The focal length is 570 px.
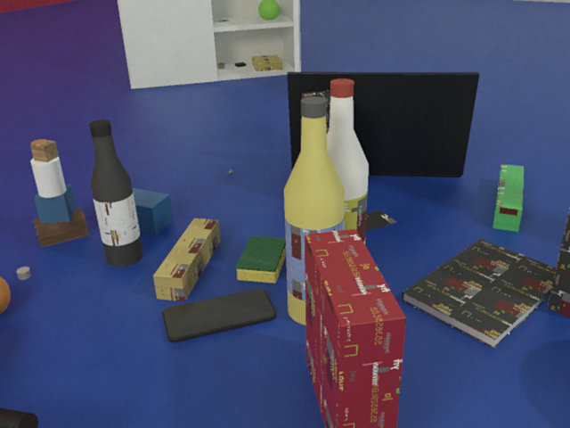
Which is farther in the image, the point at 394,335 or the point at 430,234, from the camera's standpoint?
the point at 430,234

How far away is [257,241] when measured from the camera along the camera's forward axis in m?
0.923

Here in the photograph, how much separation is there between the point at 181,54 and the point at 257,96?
313mm

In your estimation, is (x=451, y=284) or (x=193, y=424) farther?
(x=451, y=284)

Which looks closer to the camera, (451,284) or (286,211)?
(286,211)

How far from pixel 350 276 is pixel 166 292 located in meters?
0.365

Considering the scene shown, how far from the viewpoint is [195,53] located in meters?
1.848

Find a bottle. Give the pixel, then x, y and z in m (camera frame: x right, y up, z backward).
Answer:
(114, 200), at (-0.258, 0.021, -0.861)

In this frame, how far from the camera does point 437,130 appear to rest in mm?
1119

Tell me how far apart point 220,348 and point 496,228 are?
53.5 centimetres

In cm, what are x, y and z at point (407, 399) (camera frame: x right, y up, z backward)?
(14.0, -21.2, -65.1)

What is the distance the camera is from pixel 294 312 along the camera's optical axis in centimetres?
77.7

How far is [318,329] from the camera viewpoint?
1.962 ft

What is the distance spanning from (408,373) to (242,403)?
0.202 metres

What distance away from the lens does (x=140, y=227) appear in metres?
1.010

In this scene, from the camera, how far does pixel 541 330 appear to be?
29.53 inches

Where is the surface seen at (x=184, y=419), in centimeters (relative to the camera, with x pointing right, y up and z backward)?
(-11.2, -22.9, -63.5)

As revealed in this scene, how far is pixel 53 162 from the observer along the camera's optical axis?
928mm

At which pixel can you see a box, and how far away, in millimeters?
(187,260), 848 millimeters
